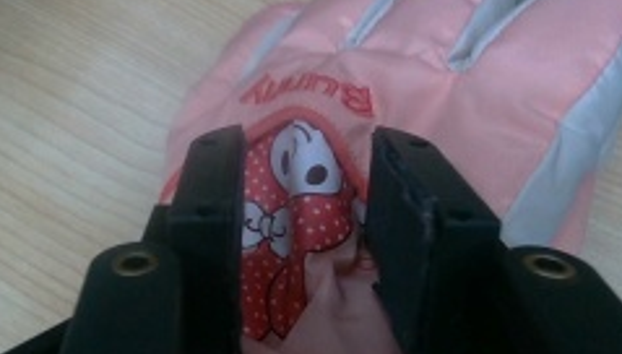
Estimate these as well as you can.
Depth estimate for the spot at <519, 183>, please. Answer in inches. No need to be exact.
About 4 inches.
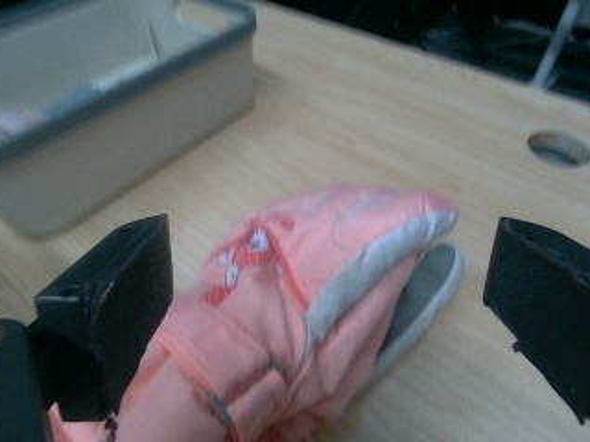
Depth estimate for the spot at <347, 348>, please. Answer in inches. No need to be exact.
About 7 inches.
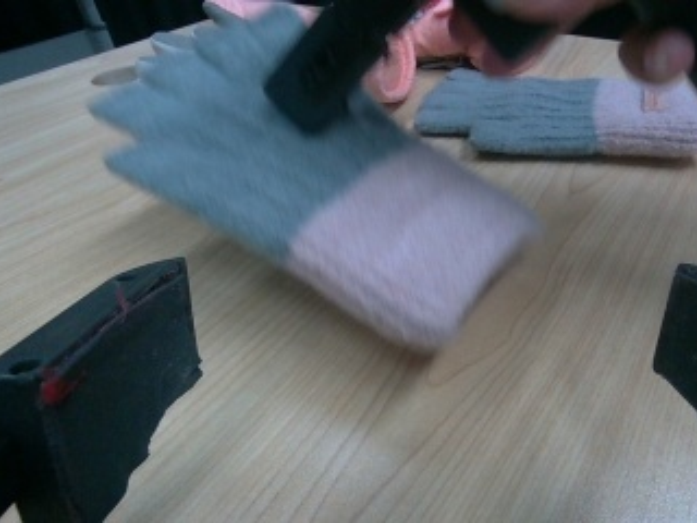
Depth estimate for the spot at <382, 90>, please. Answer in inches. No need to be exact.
About 11 inches.
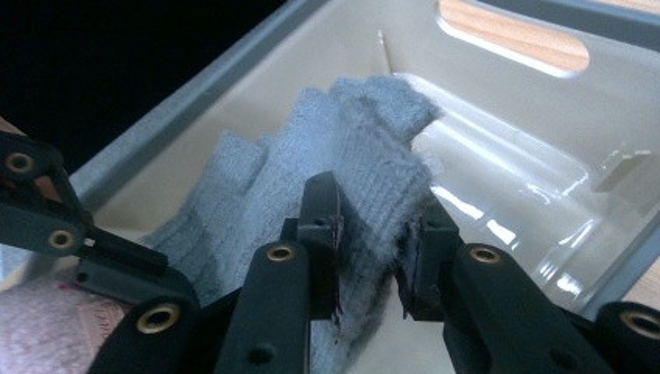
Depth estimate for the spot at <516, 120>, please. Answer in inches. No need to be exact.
About 8 inches.
